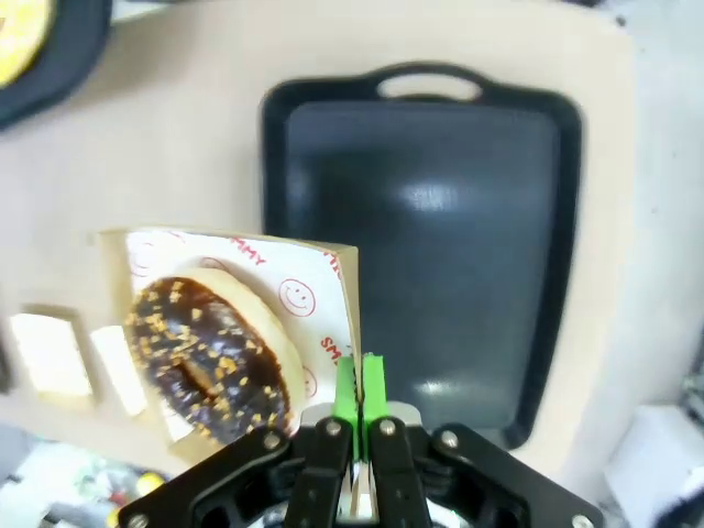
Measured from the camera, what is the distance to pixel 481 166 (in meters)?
0.338

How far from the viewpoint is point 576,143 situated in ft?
1.012

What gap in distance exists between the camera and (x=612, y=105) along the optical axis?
1.026 feet

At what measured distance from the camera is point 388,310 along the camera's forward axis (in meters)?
0.385

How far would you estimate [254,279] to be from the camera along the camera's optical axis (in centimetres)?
15.2

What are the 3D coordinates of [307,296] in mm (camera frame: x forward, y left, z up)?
(150, 17, -9)

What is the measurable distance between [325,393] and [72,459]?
0.890 metres

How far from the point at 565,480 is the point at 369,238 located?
1959 millimetres

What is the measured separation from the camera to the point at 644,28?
3.056ft

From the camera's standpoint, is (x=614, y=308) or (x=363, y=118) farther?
(x=614, y=308)

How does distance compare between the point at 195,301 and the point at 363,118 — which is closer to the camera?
the point at 195,301

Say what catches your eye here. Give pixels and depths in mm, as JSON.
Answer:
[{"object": "bare black tray", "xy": [440, 220], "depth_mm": 355}, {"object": "paper box", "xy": [320, 276], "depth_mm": 145}, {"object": "chocolate donut", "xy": [210, 352], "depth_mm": 147}]

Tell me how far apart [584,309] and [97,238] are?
54.4 centimetres

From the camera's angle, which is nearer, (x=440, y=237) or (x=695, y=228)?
(x=440, y=237)

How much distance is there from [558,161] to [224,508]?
1.213ft

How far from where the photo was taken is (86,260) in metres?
0.394

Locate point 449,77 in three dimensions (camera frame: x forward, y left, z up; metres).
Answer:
(0.316, -0.084, 0.172)

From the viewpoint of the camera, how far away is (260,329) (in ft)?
0.475
